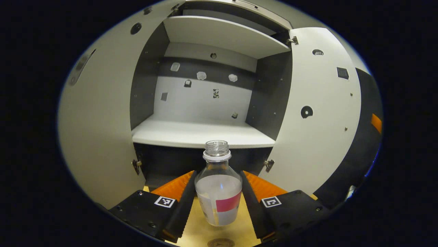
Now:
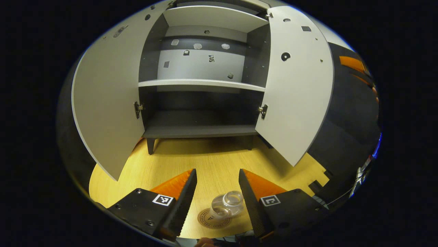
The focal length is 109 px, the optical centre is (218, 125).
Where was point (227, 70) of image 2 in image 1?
[232, 109]
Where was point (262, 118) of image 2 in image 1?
[267, 171]
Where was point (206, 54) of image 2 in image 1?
[211, 88]
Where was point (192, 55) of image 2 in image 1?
[194, 88]
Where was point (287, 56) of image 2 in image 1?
[309, 112]
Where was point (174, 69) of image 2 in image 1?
[172, 105]
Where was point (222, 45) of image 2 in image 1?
[229, 76]
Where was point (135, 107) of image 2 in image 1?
[133, 167]
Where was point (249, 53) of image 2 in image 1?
[257, 87]
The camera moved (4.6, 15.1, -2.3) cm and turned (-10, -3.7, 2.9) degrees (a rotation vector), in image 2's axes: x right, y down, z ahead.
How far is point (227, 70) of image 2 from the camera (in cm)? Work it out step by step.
Same point in image 1: (232, 109)
Lens distortion: too large to triangulate
Depth ≈ 53.6 cm
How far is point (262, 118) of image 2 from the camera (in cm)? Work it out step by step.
Same point in image 1: (267, 171)
Lens distortion: too large to triangulate
Depth ≈ 36.6 cm
